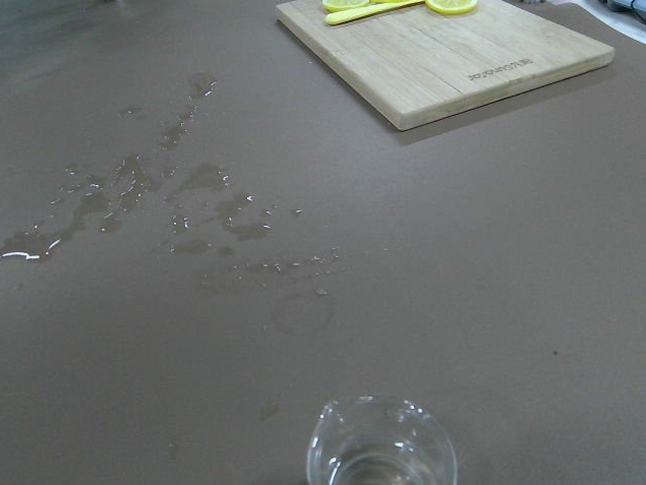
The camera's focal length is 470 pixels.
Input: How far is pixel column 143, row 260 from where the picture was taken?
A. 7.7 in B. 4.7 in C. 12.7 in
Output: C.
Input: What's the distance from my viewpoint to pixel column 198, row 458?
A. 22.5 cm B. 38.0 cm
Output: A.
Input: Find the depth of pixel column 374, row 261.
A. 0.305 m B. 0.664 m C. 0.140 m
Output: A.
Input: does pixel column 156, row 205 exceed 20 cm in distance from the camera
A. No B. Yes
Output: B.
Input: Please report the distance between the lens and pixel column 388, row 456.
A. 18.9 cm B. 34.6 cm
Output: A.
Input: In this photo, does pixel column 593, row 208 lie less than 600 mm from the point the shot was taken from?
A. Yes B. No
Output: A.
